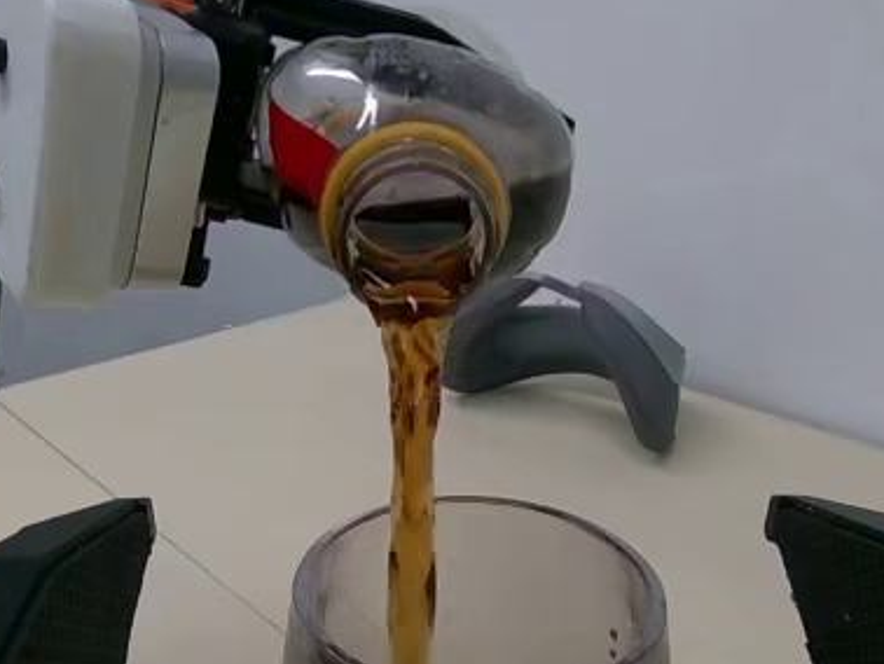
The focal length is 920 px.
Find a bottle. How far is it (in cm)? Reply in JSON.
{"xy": [419, 169], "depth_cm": 13.9}
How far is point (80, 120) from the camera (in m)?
0.128
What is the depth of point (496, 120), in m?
0.147
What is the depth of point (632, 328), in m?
0.564
